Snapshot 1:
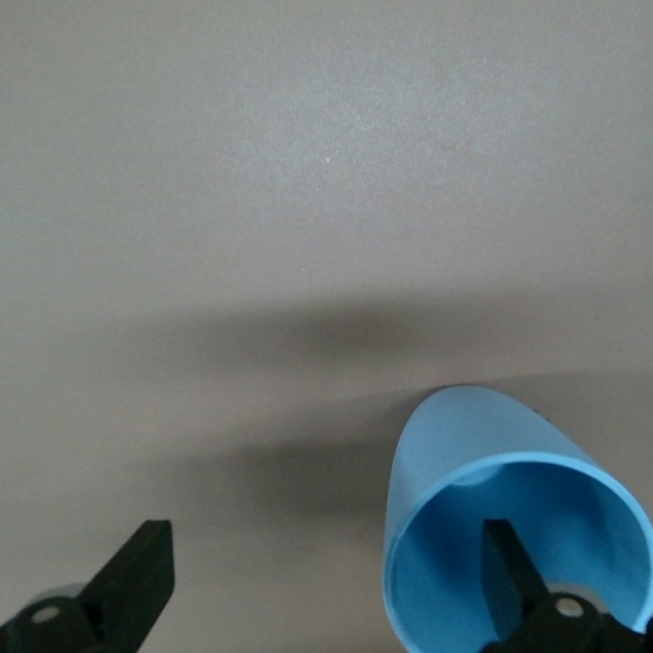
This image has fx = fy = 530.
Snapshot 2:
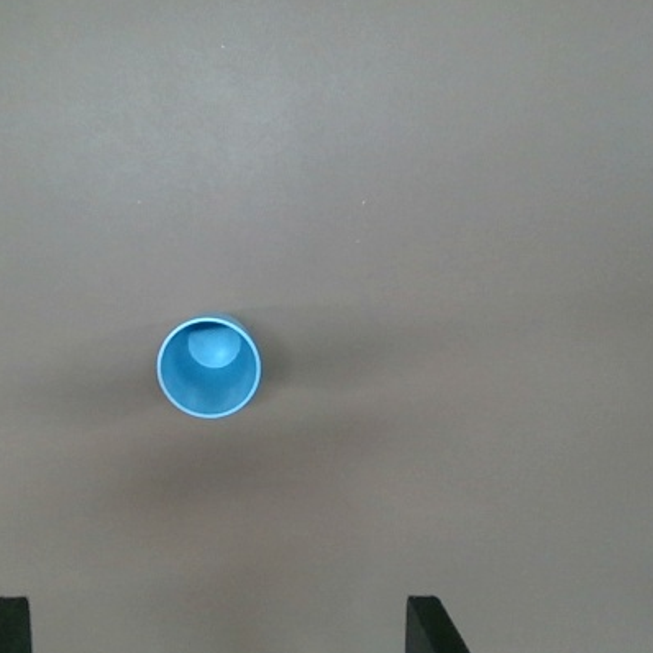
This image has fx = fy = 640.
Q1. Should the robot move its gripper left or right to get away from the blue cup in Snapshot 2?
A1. Right.

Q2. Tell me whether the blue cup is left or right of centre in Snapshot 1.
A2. Right.

